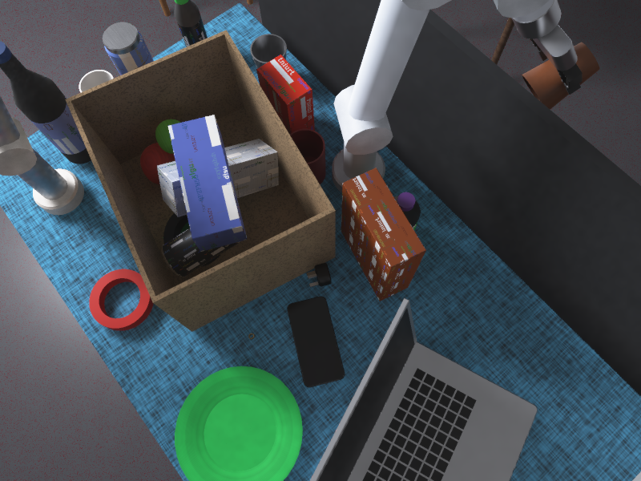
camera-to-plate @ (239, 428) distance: 89 cm.
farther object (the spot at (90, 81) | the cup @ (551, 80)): The spot at (90, 81).
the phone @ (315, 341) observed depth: 94 cm.
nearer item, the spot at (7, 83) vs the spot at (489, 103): The spot at (489, 103).
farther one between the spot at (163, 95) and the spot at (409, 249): The spot at (163, 95).
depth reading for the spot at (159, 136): 96 cm.
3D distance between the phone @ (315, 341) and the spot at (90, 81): 71 cm.
